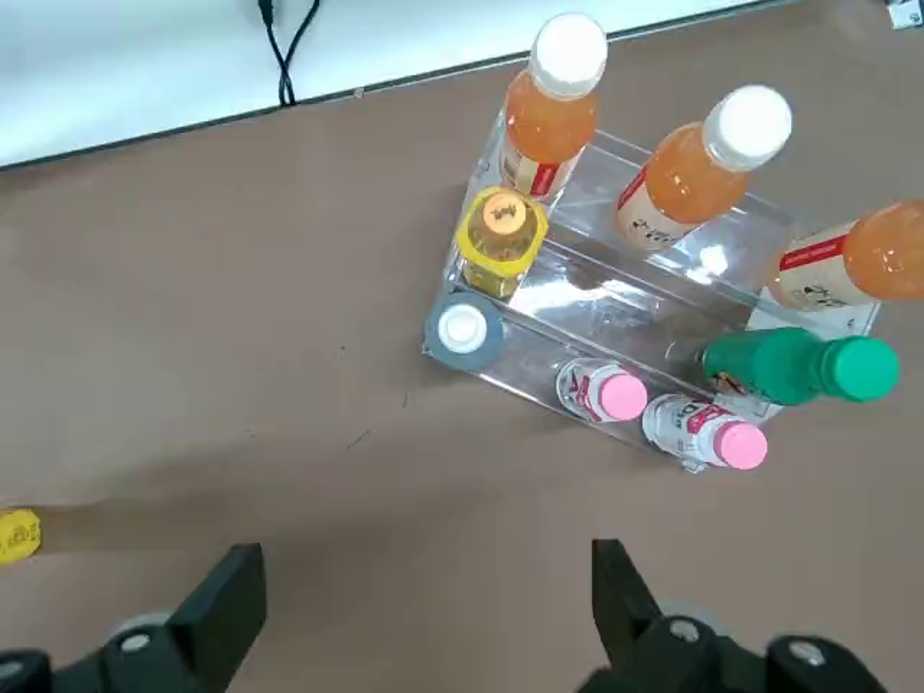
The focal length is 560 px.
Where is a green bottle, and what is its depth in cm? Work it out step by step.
Position in the image: (784, 364)
Endpoints: (800, 328), (800, 403)
Size in pixels = 403 − 328 = 75 px
Actual size ≈ 6.0 cm
Depth = focal length × actual size / size in pixels = 560 × 6.0 / 75 = 44.8 cm
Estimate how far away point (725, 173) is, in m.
0.32
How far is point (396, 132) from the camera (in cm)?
68.3
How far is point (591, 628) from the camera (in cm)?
66.6
